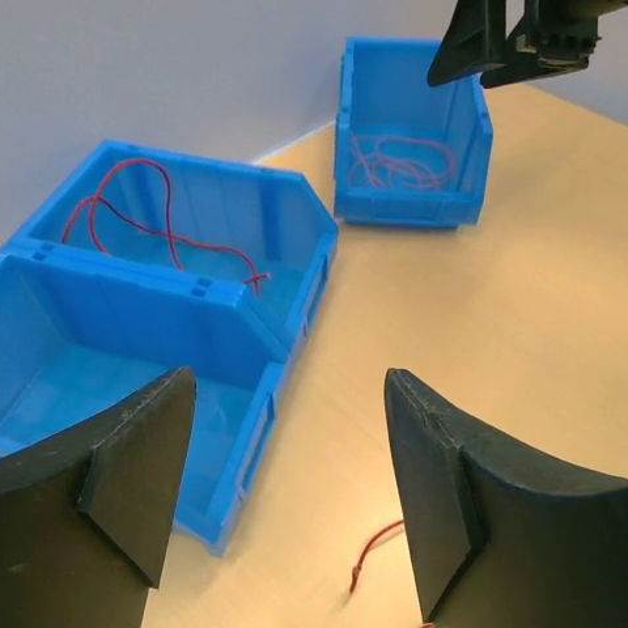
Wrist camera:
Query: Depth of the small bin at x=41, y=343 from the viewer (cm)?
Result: 44.9 centimeters.
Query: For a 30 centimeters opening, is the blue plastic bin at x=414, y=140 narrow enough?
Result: Yes.
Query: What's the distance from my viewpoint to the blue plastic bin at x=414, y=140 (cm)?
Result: 67.3 centimeters.
